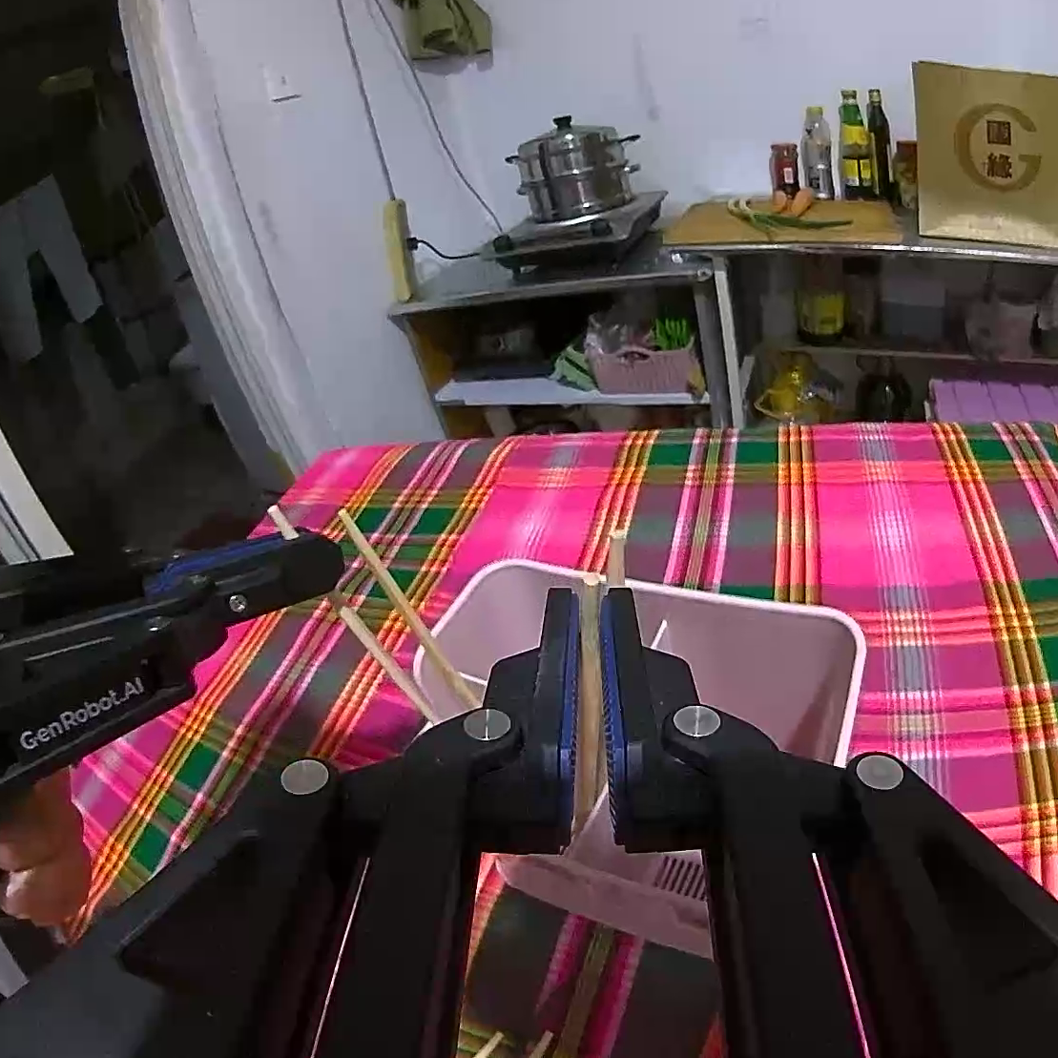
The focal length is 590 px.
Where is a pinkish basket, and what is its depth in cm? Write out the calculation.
Location: (636, 368)
Edge pixels: (593, 373), (697, 367)
Size in the image = √((697 − 593)² + (373 − 367)²) = 104 px
True size ≈ 21.7 cm
Depth = focal length × true size / size in the image = 590 × 21.7 / 104 = 123.1 cm
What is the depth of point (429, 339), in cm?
137.3
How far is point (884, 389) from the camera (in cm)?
133.1
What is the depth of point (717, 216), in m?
1.099
